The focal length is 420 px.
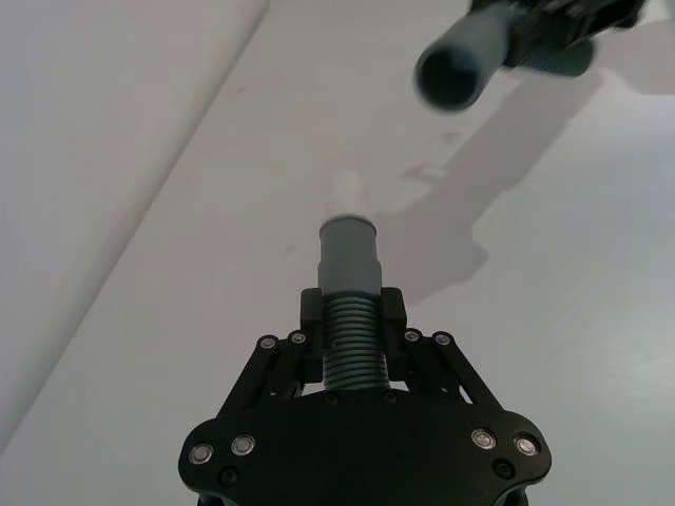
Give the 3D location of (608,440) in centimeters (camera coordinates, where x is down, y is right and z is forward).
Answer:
(9.9, 14.5, 21.9)

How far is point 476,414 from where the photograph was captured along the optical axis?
100 millimetres

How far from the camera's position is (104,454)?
239 millimetres

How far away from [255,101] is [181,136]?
0.325 ft

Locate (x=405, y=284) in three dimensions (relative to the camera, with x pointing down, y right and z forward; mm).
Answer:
(21, 50, 299)

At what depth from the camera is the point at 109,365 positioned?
279mm

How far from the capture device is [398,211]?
0.351m

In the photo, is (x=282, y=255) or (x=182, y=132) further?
(x=182, y=132)

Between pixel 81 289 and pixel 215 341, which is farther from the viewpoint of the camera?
pixel 81 289

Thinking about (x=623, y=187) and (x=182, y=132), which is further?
(x=182, y=132)

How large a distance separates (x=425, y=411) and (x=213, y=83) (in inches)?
22.57

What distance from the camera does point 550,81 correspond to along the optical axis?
421mm

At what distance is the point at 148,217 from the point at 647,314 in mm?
396

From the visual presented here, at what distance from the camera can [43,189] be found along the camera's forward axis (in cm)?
33.3

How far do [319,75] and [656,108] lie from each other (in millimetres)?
364

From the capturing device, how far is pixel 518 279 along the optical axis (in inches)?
11.48

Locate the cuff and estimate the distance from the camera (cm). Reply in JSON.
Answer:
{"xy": [348, 253], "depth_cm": 16.0}

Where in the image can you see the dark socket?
(455, 71)

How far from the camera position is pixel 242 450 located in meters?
0.090
